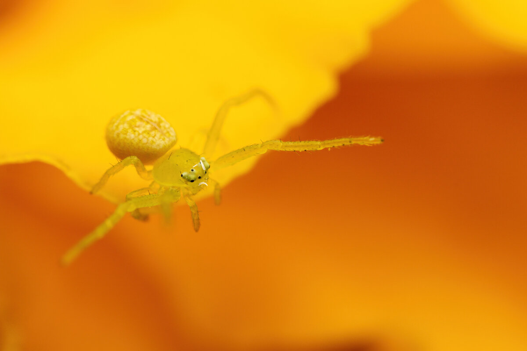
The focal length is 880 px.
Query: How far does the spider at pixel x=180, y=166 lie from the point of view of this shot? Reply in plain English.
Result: The spider at pixel x=180, y=166 lies at roughly 44 millimetres from the camera.
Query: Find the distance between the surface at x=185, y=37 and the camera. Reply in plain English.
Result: The camera sees the surface at x=185, y=37 at a depth of 41 millimetres.
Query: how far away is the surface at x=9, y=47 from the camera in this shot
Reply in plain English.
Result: The camera sees the surface at x=9, y=47 at a depth of 38 millimetres.
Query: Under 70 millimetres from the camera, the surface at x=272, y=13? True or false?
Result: True
